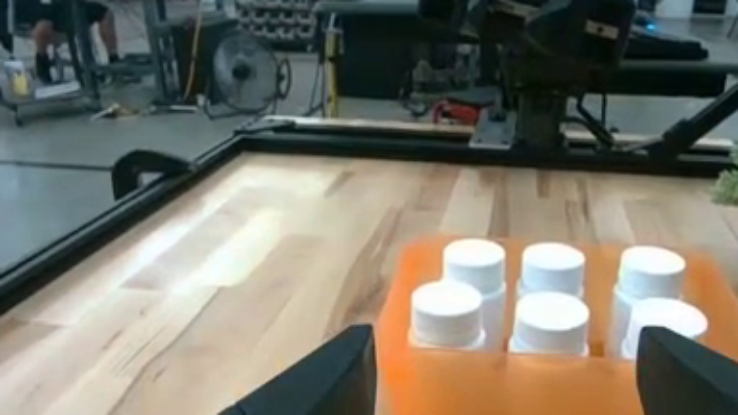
camera depth of the spot at pixel (81, 48) (metres):
3.74
depth to the spot at pixel (0, 404) (metres):
0.36
the spot at pixel (6, 108) distance from viewpoint (metres):
3.70
